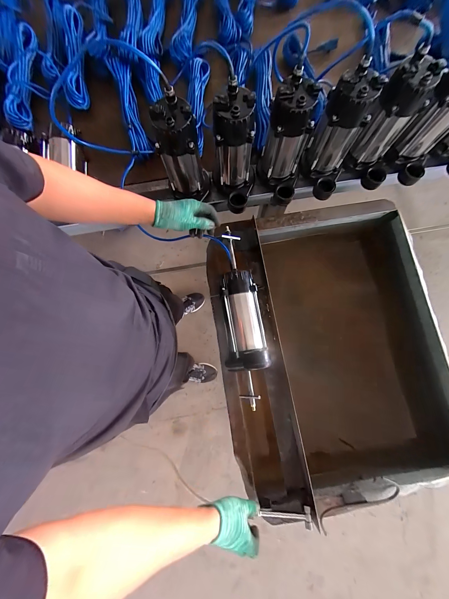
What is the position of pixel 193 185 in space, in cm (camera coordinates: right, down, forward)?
(-9.1, -33.4, 65.0)

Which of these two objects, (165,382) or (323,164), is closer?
(165,382)

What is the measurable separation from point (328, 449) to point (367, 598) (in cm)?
130.7

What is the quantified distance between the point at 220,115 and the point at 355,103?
281 millimetres

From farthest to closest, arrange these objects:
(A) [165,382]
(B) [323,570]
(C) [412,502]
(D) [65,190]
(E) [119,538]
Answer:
(C) [412,502]
(B) [323,570]
(A) [165,382]
(D) [65,190]
(E) [119,538]

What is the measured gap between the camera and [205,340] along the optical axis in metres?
1.402

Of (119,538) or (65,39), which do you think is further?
(65,39)

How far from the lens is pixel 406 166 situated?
670 millimetres

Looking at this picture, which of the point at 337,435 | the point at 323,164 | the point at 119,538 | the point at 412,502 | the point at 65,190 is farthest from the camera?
the point at 412,502

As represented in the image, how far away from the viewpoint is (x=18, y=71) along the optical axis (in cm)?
74.2

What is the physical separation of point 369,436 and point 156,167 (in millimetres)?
1081

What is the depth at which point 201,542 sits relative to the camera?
0.376 m

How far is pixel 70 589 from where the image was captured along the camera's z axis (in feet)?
0.854

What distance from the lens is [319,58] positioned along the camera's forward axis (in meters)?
0.785

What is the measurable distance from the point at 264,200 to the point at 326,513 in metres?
0.846

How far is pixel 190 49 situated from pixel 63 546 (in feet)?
4.056

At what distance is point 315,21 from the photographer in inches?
27.40

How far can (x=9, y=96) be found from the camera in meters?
0.689

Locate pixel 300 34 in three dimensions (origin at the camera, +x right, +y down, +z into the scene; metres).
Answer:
(0.229, -0.791, 0.666)

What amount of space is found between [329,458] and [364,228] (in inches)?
29.60

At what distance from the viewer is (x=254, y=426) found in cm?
72.8

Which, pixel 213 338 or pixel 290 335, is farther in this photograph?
pixel 213 338

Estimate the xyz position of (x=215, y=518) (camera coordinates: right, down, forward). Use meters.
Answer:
(-0.017, 0.397, 0.404)
